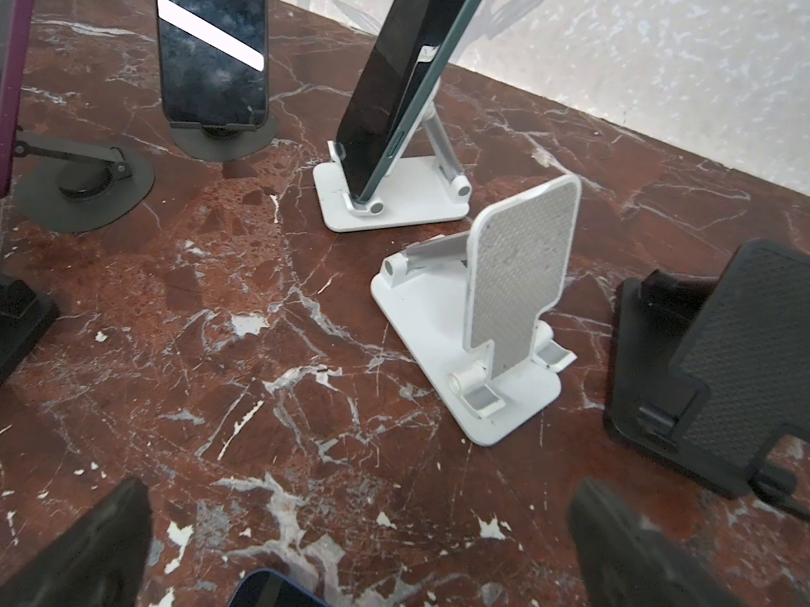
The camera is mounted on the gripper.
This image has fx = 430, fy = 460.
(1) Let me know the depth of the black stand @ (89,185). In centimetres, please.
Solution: 29.3 centimetres
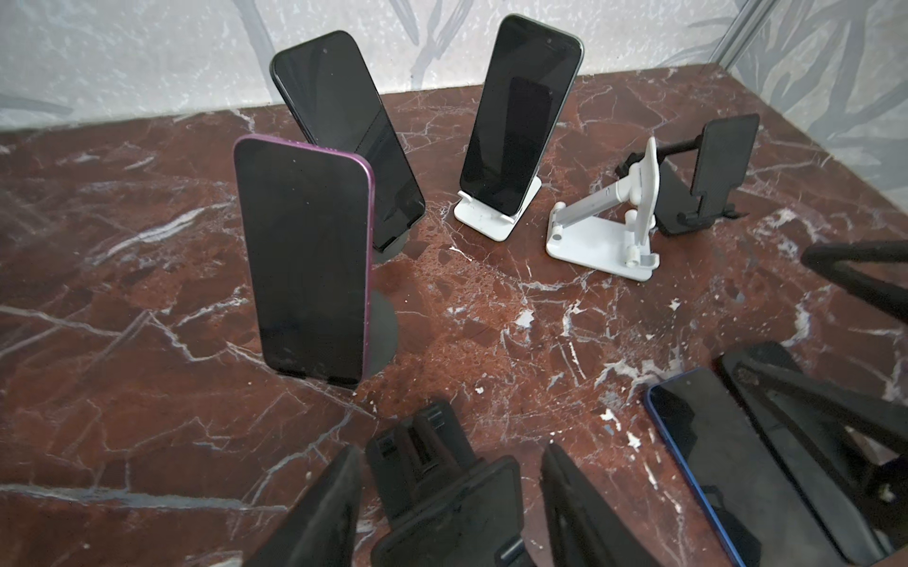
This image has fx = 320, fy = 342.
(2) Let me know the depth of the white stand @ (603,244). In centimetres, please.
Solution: 34.2 centimetres
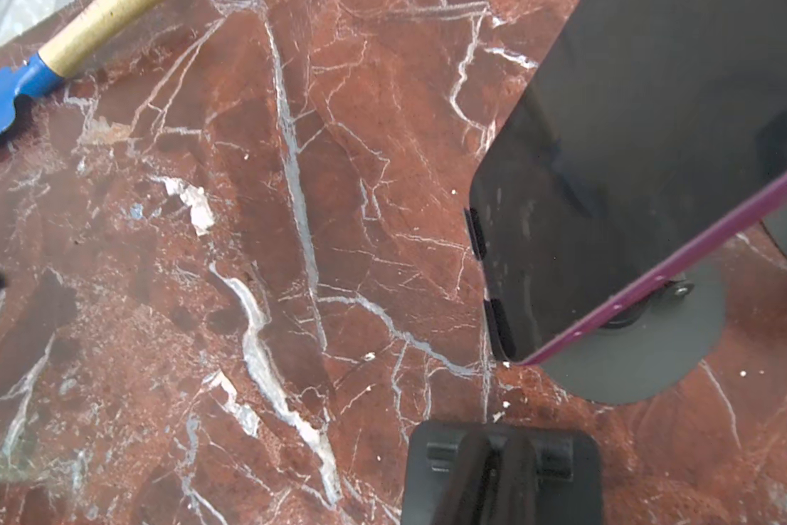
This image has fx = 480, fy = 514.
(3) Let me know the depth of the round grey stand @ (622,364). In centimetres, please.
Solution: 18.8 centimetres
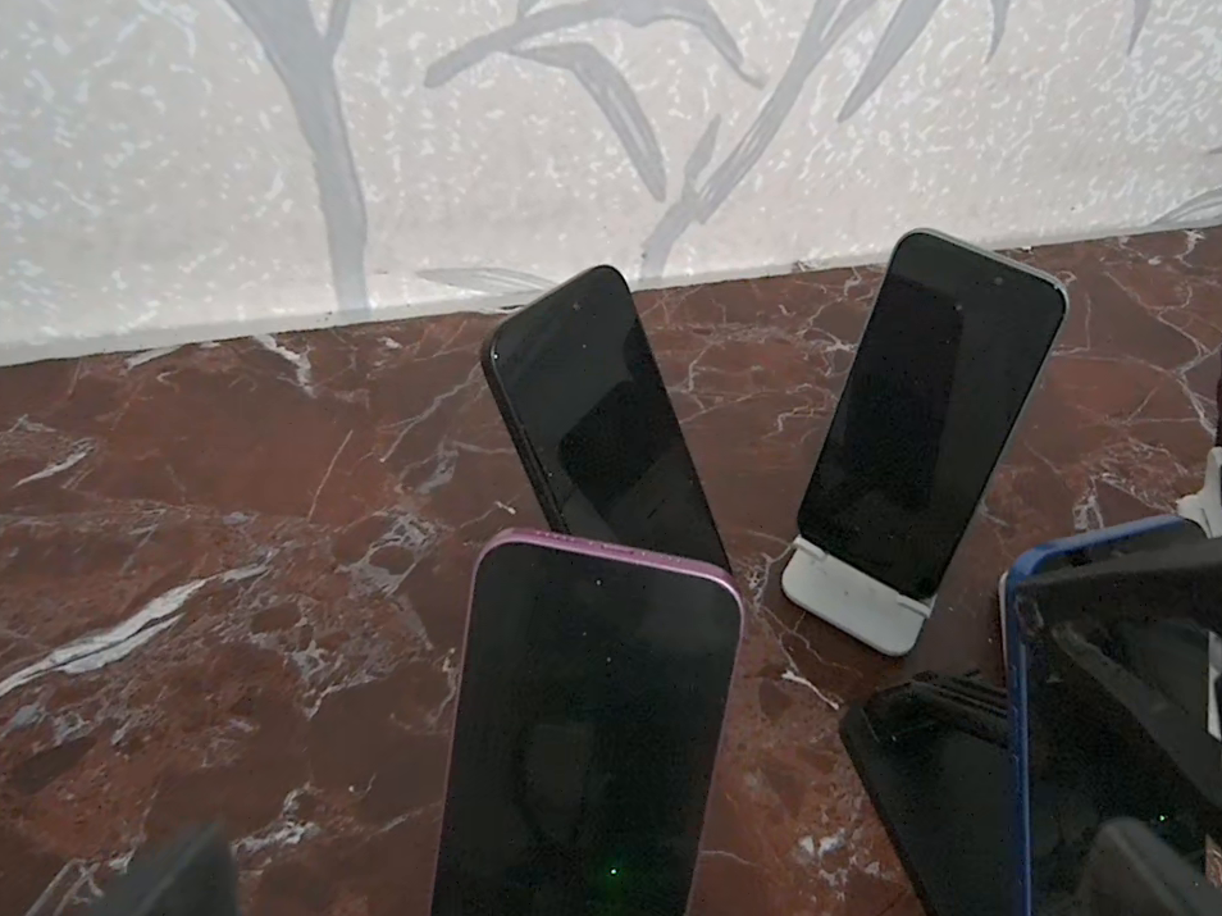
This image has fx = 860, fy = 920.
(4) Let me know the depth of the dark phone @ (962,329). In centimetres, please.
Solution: 35.2 centimetres
